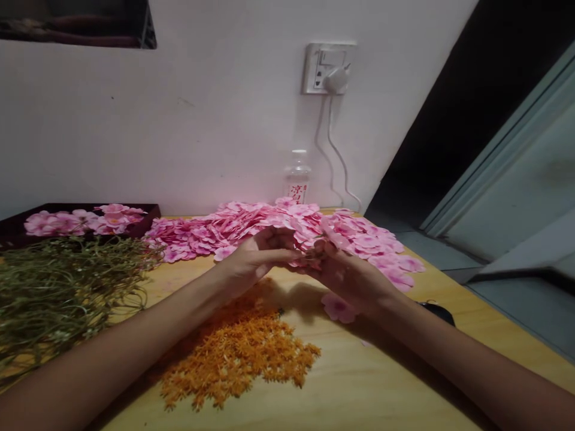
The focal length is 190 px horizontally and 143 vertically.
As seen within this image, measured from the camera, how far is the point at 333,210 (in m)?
0.59

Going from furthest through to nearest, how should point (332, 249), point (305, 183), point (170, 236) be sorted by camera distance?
1. point (305, 183)
2. point (170, 236)
3. point (332, 249)

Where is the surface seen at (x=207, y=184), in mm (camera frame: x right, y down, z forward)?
(-214, -110, 478)

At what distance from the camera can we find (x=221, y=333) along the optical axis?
0.21 meters

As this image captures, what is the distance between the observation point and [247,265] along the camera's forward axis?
0.20m

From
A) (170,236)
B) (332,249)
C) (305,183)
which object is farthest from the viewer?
(305,183)

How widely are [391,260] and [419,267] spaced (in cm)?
5.0

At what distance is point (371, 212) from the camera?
166.5cm

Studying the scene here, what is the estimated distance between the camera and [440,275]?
36.6 centimetres

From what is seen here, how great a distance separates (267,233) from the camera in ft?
0.81

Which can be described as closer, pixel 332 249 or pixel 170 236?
pixel 332 249

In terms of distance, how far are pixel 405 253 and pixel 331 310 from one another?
9.10 inches

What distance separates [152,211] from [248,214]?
0.849 ft

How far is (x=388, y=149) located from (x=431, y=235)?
4.481ft

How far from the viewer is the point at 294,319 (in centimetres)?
25.9

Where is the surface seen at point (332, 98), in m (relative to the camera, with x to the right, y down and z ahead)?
(0.083, -0.299, 0.387)

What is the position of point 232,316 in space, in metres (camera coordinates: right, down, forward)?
(-0.073, 0.177, 0.240)

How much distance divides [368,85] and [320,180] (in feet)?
0.85

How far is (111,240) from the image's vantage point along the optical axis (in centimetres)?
29.4

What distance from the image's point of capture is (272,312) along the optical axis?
0.26 metres

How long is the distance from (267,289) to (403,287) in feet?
0.71

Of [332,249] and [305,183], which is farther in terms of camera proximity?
[305,183]
